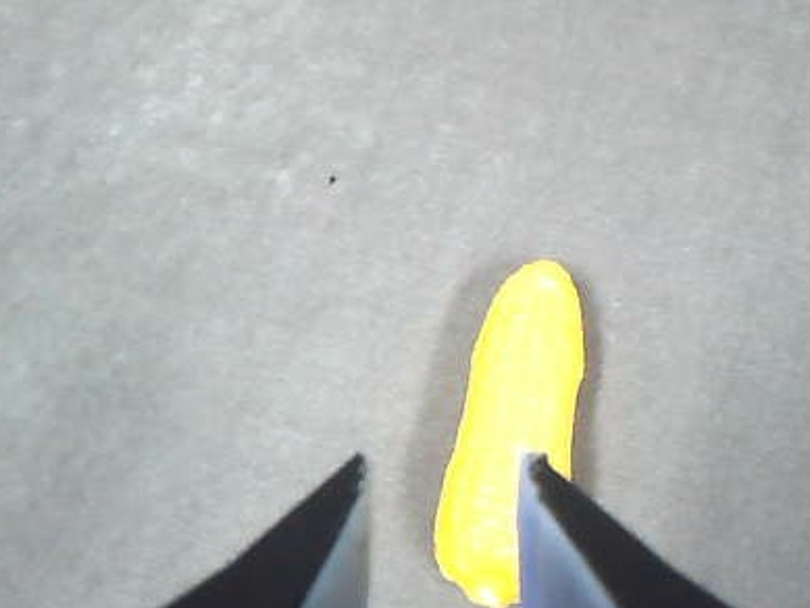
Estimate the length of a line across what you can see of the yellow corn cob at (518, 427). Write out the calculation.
Real size ~ 13.0 cm
Opposite edges: (479, 602), (555, 263)
Size in the image = sqrt((555 - 479)**2 + (602 - 263)**2) = 347 px
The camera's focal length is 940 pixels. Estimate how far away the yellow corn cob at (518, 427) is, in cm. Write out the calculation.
Depth = focal length * real size / size in the image = 940 * 13.0 / 347 = 35.2 cm
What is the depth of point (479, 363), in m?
0.35
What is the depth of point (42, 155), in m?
0.43
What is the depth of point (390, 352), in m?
0.38
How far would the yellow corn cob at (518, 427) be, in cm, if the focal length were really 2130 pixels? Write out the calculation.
Depth = focal length * real size / size in the image = 2130 * 13.0 / 347 = 79.8 cm
